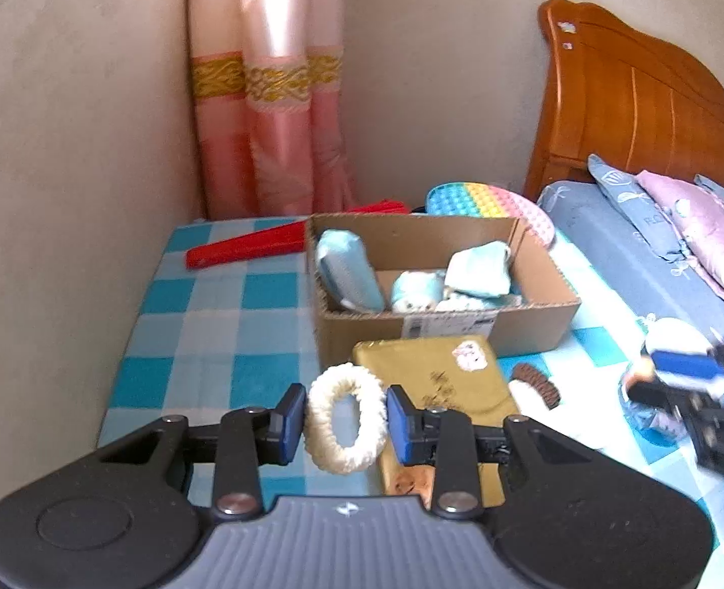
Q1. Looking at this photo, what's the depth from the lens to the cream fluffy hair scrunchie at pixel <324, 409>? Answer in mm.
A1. 135 mm

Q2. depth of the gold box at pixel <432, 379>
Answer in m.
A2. 0.22 m

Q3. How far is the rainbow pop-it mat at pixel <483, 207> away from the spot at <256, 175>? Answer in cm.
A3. 35 cm

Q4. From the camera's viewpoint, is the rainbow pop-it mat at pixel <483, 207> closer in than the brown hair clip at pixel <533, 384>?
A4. no

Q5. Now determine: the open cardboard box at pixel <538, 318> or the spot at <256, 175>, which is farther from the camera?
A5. the spot at <256, 175>

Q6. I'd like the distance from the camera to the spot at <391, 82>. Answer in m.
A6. 0.98 m

